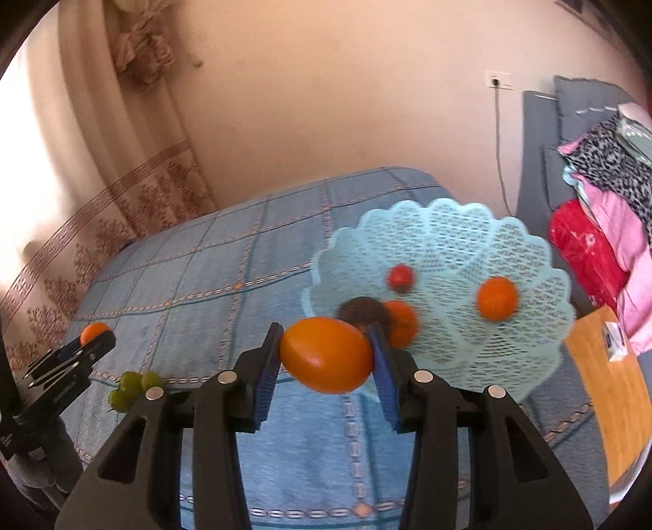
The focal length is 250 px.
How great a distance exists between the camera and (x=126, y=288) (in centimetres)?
37.7

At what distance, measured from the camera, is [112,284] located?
0.41 meters

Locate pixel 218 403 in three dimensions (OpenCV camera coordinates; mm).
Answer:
(-31, 40, 62)

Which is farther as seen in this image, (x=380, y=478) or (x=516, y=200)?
(x=516, y=200)

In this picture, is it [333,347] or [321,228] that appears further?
[321,228]

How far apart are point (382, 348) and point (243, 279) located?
258mm

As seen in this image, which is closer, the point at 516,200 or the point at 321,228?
the point at 321,228

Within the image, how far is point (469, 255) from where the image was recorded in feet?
0.75

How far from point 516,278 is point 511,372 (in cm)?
9.9

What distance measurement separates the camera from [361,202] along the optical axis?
1.234 feet

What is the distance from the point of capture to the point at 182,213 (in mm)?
1005

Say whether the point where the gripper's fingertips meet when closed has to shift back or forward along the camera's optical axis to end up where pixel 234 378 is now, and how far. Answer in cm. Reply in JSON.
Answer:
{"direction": "back", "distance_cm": 5.7}

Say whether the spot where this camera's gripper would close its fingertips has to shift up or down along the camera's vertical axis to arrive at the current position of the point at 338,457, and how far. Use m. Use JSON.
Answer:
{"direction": "down", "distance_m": 0.096}

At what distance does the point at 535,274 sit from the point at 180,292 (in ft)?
1.43

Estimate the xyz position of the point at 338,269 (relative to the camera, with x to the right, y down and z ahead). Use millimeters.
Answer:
(13, 2, 221)

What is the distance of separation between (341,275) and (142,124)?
1081 mm

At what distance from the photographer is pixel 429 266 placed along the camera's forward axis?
245 millimetres

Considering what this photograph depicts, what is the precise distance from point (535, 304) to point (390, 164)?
1.06 m

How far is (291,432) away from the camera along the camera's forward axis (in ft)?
0.53

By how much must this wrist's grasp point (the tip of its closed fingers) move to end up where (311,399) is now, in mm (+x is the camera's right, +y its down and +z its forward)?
(-10, 68, 51)

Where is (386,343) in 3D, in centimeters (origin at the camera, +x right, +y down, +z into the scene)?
(2.6, 3.1, 9.9)

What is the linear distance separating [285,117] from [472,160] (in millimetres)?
936

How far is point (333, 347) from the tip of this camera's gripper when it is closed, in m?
0.03

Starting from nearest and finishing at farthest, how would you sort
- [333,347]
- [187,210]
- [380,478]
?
[333,347] → [380,478] → [187,210]

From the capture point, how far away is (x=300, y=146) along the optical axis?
102.3 centimetres

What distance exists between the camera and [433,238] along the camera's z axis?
248mm

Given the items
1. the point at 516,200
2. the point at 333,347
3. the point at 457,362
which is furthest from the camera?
the point at 516,200
